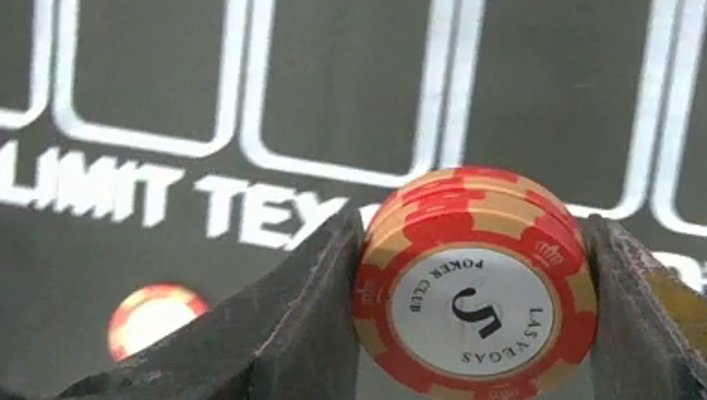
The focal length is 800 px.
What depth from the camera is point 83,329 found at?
0.353 metres

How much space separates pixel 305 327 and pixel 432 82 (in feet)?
0.680

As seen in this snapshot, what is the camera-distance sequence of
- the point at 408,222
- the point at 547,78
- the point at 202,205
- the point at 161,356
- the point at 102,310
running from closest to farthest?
the point at 161,356
the point at 408,222
the point at 547,78
the point at 202,205
the point at 102,310

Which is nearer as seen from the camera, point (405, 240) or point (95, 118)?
point (405, 240)

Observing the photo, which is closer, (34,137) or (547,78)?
(547,78)

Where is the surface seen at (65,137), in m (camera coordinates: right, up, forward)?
(-0.112, 0.026, 0.339)

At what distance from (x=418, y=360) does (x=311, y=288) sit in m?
0.037

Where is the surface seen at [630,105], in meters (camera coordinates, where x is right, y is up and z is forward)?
(0.099, 0.033, 0.274)

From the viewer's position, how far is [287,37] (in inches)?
12.00

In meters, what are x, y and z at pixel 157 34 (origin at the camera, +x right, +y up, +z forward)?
(-0.073, 0.064, 0.319)

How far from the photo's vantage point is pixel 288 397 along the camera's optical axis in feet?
0.293

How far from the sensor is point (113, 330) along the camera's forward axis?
349 millimetres

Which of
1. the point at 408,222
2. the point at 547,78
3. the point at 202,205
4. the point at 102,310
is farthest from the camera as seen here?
the point at 102,310

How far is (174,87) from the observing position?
32.1cm

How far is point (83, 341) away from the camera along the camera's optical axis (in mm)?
354

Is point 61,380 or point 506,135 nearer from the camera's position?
point 506,135

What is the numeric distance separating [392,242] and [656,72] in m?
0.179

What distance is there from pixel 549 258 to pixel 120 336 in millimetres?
257

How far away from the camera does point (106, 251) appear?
34.4cm

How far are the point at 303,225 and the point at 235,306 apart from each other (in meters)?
0.214

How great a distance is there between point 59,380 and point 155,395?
0.310 m

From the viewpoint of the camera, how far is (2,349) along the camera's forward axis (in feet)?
1.200

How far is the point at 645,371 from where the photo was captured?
0.295 feet
